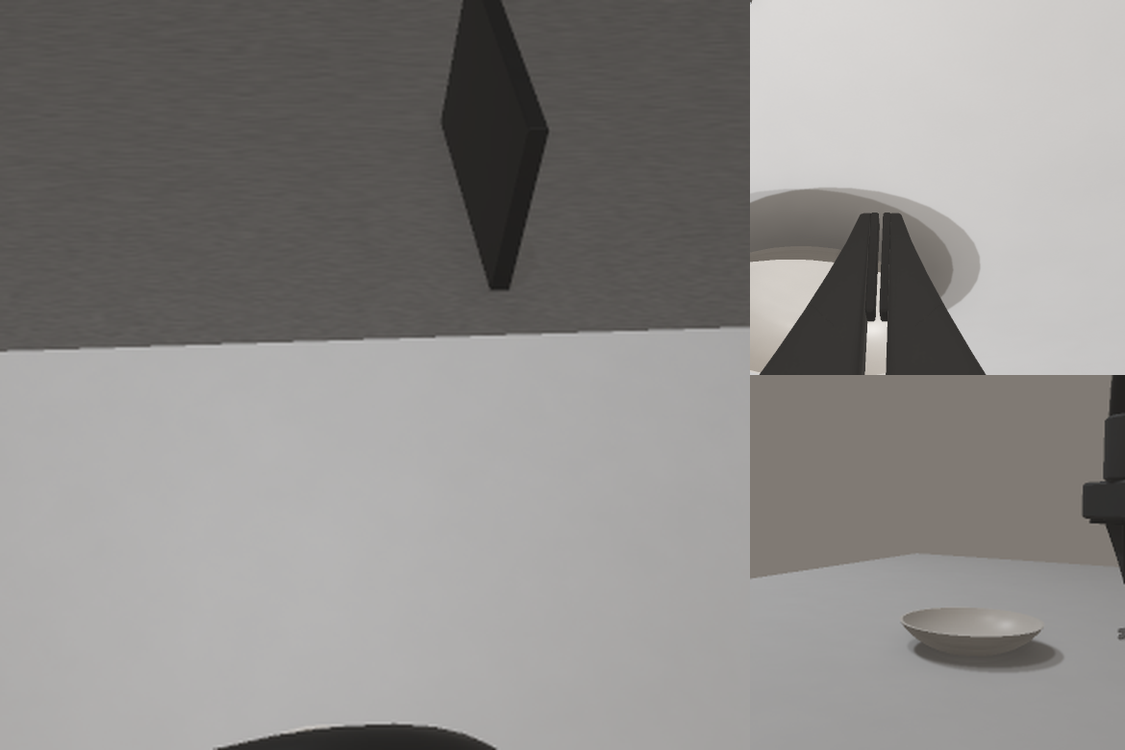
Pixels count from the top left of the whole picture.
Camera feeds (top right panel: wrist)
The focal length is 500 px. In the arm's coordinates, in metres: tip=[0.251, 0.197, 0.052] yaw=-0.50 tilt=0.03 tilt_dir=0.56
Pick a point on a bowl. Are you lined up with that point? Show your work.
Bowl: pixel (760, 307)
Spot straight below the gripper: (885, 58)
Error right in the picture: about -0.083 m
Error up in the picture: about -0.176 m
Picture right, in the arm's axes = (cos(yaw), sin(yaw)) = (cos(-0.50), sin(-0.50)) = (0.878, -0.479)
Picture up, in the arm's axes = (-sin(yaw), cos(yaw)) = (0.479, 0.878)
Move = error right * picture right + error up * picture up = -0.083 * (0.878, -0.479) + (-0.176) * (0.479, 0.878) = (-0.157, -0.115) m
Goal = tip + move = (0.251, 0.197) + (-0.157, -0.115) = (0.094, 0.082) m
Distance to move = sqrt((-0.157)^2 + (-0.115)^2) = 0.195 m
Lined up (within 0.02 m)? 0.195 >= 0.02, so no
